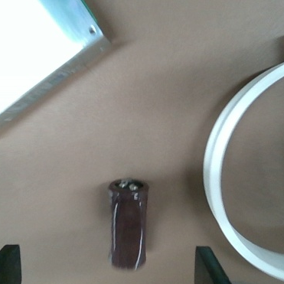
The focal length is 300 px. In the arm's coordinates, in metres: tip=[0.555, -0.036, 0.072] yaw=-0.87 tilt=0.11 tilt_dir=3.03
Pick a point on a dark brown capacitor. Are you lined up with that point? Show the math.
Dark brown capacitor: at (129, 224)
Where the gripper would land: (117, 224)
Error right in the image ≈ 0.008 m
Error up in the image ≈ 0.000 m
Image right, in the arm's axes = (cos(yaw), sin(yaw)) = (cos(-0.87), sin(-0.87)) = (0.645, -0.764)
Image up, in the arm's axes = (-sin(yaw), cos(yaw)) = (0.764, 0.645)
Move = error right × image right + error up × image up = 0.008 × (0.645, -0.764) + 0.000 × (0.764, 0.645) = (0.005, -0.006) m
Goal = tip + move = (0.555, -0.036) + (0.005, -0.006) = (0.560, -0.042) m
Length of the move = √(0.005² + (-0.006)²) = 0.008 m
Lined up (within 0.02 m)? 0.008 < 0.02, so yes
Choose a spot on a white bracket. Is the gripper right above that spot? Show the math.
White bracket: at (213, 171)
Where the gripper would land: (117, 224)
Error right in the image ≈ 0.067 m
Error up in the image ≈ 0.039 m
Image right, in the arm's axes = (cos(yaw), sin(yaw)) = (cos(-0.87), sin(-0.87)) = (0.645, -0.764)
Image up, in the arm's axes = (-sin(yaw), cos(yaw)) = (0.764, 0.645)
Move = error right × image right + error up × image up = 0.067 × (0.645, -0.764) + 0.039 × (0.764, 0.645) = (0.073, -0.026) m
Goal = tip + move = (0.555, -0.036) + (0.073, -0.026) = (0.628, -0.062) m
Length of the move = √(0.073² + (-0.026)²) = 0.077 m
Lined up (within 0.02 m)? 0.077 ≥ 0.02, so no
